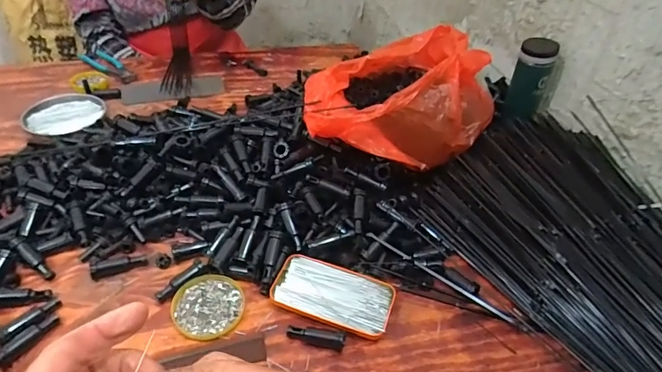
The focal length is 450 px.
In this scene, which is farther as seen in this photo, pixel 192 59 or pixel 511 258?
pixel 192 59

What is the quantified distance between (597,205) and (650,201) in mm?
90

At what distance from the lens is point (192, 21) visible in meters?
1.238

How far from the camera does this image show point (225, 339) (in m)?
0.513

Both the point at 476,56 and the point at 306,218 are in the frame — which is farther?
the point at 476,56

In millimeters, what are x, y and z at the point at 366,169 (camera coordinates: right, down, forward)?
(55, -25, 681)

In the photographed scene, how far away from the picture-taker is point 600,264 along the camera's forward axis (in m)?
0.569

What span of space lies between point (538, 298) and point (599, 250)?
102 millimetres

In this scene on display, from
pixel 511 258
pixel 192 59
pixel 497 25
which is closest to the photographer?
pixel 511 258

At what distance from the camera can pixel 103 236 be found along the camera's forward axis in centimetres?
60.5

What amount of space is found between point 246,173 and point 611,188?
1.677 feet

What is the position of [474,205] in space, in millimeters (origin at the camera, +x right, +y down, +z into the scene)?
(211, 29, 658)

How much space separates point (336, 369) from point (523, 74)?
0.592 metres

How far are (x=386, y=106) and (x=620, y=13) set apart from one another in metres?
0.386

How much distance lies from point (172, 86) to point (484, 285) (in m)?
0.694

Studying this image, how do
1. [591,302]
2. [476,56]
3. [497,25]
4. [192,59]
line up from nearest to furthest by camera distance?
[591,302] → [476,56] → [497,25] → [192,59]

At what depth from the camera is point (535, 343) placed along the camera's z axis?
0.531 meters

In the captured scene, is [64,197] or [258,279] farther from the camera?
[64,197]

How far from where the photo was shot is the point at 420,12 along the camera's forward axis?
52.09 inches

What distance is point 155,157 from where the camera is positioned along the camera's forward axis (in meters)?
0.652

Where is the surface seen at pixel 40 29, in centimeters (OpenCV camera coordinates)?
(-93.0, -50.2, 143.6)

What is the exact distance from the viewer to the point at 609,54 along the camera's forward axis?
0.693m

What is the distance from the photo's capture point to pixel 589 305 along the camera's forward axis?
0.544m
